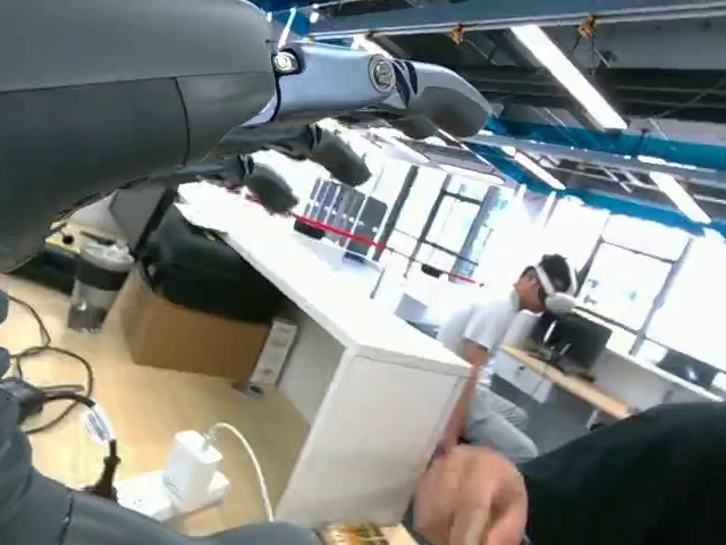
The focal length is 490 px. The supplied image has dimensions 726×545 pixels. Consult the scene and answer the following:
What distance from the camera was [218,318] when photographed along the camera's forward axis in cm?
87.7

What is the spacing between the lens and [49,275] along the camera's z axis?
0.962 meters

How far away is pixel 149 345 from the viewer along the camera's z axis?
32.74 inches

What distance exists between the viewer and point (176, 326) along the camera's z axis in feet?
2.767

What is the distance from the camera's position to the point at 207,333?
875mm

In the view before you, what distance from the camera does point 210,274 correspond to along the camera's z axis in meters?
0.846

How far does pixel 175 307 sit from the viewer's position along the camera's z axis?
83.1 cm

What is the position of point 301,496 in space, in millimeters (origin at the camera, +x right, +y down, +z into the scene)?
(-76, 274, 588)

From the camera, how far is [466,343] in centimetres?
210.3

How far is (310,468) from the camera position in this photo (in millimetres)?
581

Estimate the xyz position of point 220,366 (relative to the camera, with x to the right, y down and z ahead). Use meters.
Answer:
(-0.270, 0.177, 0.912)
